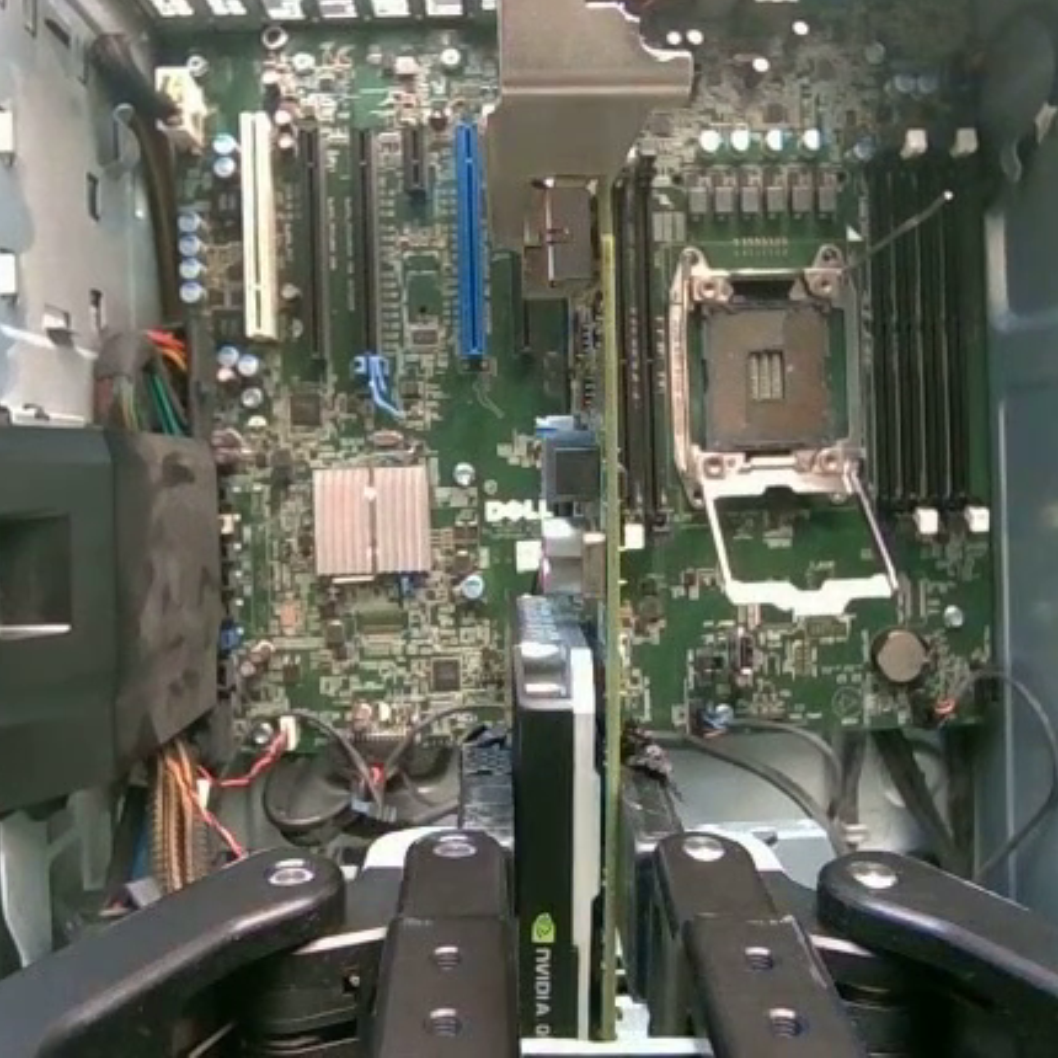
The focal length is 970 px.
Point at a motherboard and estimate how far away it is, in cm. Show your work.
Location: (399, 399)
Endpoints: (198, 364), (980, 340)
Span in the image = √((980 - 198)² + (364 - 340)²) = 782 px
True span ≈ 30.7 cm
Distance from the camera = focal length × true span / span in the image = 970 × 30.7 / 782 = 38.1 cm
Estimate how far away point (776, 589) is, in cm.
34.0
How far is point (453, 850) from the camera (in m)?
0.107
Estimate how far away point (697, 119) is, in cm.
38.3
